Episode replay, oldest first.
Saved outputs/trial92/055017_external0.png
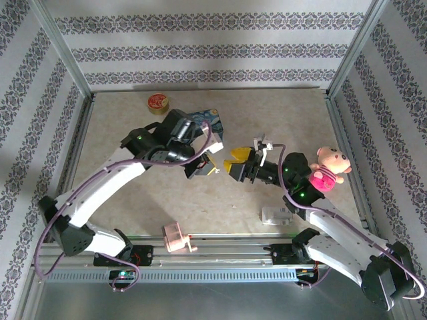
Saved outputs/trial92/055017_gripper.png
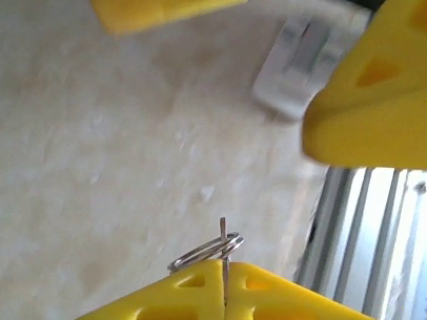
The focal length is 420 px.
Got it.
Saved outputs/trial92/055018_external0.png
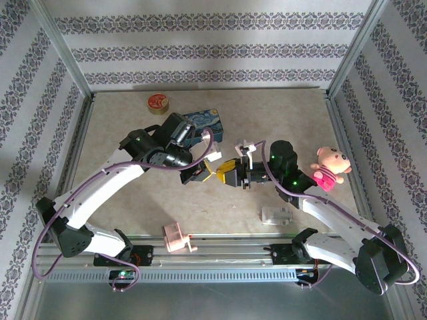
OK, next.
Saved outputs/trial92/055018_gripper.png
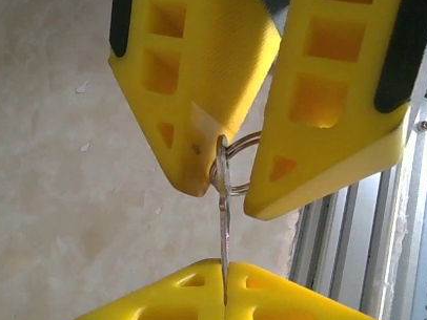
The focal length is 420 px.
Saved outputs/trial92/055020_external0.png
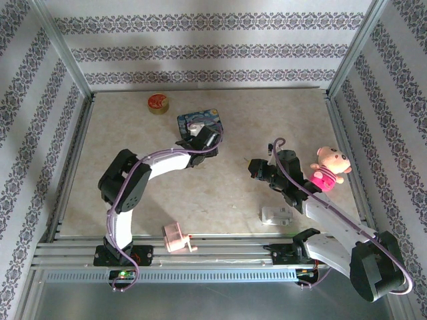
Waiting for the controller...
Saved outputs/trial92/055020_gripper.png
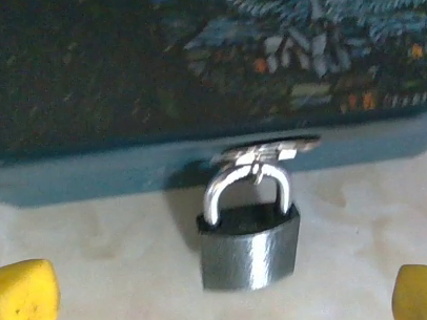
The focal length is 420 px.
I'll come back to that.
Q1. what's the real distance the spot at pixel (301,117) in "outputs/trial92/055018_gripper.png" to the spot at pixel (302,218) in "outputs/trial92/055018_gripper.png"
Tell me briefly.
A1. The distance is about 29.6 centimetres.

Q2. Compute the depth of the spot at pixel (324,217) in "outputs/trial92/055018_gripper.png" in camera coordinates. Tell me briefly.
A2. 37.1 centimetres from the camera.

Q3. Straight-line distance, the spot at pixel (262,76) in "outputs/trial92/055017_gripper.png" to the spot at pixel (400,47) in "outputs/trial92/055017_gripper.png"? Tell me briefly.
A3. They're about 33.7 centimetres apart.

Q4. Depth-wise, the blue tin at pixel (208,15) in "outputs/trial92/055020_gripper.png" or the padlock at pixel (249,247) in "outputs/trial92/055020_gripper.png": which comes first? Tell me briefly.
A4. The blue tin is closer to the camera.

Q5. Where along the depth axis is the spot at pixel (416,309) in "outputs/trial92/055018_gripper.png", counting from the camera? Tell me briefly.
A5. Looks like 36.9 centimetres.

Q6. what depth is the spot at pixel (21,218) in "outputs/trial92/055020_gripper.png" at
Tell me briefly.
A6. Roughly 14.7 centimetres from the viewpoint.

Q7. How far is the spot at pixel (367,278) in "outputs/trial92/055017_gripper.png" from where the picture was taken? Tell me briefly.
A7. About 38.5 centimetres.

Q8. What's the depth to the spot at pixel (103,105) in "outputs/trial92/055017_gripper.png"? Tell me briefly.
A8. The spot at pixel (103,105) in "outputs/trial92/055017_gripper.png" sits about 37.0 centimetres away.

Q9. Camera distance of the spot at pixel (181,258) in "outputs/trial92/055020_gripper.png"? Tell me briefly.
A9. About 14.8 centimetres from the camera.

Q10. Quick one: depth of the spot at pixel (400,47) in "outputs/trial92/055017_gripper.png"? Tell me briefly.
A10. About 6.4 centimetres from the camera.

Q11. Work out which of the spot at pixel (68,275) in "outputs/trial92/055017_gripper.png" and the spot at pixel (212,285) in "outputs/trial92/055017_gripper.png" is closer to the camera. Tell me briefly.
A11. The spot at pixel (212,285) in "outputs/trial92/055017_gripper.png" is nearer the lens.

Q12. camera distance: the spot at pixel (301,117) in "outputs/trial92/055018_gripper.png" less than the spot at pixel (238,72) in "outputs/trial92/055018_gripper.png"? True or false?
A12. True.

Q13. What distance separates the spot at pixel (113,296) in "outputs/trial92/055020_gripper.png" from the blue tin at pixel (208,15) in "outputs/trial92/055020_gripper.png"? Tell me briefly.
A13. ~10.2 centimetres

